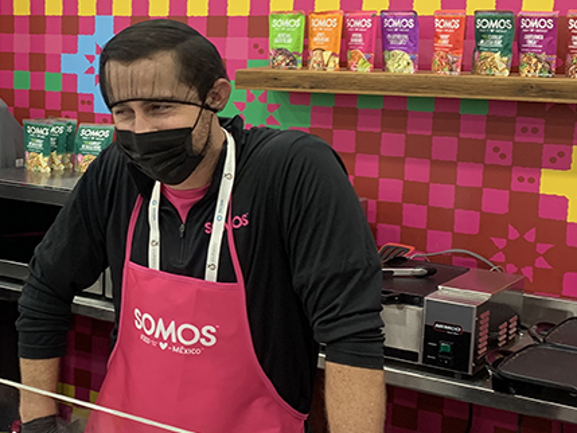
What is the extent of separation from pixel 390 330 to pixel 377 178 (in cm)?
79

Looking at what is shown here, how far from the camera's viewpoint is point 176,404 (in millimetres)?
2174

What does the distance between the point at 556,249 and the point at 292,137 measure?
1663 millimetres

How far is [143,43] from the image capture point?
205 cm

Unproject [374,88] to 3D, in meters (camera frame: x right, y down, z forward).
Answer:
(0.28, -0.43, 3.54)

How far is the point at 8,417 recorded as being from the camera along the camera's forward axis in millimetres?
1731

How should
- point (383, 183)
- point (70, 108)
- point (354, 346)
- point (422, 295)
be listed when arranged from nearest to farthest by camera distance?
point (354, 346), point (422, 295), point (383, 183), point (70, 108)

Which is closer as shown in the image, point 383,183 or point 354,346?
point 354,346

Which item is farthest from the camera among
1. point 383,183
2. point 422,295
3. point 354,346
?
point 383,183

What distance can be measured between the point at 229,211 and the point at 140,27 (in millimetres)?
414

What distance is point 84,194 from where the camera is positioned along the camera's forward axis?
2.28 meters

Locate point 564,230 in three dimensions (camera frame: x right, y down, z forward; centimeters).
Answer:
(87, 4, 351)

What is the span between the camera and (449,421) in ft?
12.1

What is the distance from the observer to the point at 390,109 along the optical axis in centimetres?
372

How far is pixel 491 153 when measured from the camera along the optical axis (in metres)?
3.58

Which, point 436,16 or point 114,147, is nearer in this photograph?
point 114,147

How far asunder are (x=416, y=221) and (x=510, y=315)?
595mm

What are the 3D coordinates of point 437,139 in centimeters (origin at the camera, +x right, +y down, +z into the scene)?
(50, -26, 366)

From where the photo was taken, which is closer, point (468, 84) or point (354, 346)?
point (354, 346)

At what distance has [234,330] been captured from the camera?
2126 mm

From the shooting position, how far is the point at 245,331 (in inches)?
83.7

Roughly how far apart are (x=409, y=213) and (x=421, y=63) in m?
0.52

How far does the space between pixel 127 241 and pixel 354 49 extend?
1655 millimetres
